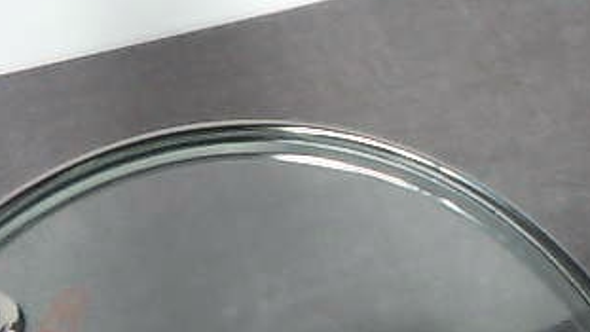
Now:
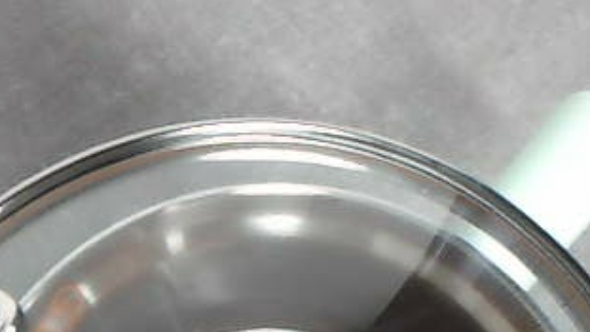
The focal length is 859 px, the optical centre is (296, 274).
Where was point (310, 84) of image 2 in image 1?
out of view
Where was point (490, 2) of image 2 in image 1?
out of view
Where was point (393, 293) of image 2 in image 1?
out of view
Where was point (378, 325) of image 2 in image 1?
out of view
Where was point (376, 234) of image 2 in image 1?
out of view
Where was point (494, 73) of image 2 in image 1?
out of view
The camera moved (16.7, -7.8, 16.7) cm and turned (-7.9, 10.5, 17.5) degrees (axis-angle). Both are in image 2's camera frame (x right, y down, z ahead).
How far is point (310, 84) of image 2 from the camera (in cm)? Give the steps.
In image 1: out of view, so can't triangulate
Depth by eye ≈ 39.3 cm
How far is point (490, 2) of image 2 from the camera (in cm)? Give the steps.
In image 1: out of view, so can't triangulate
Depth by eye ≈ 41.5 cm
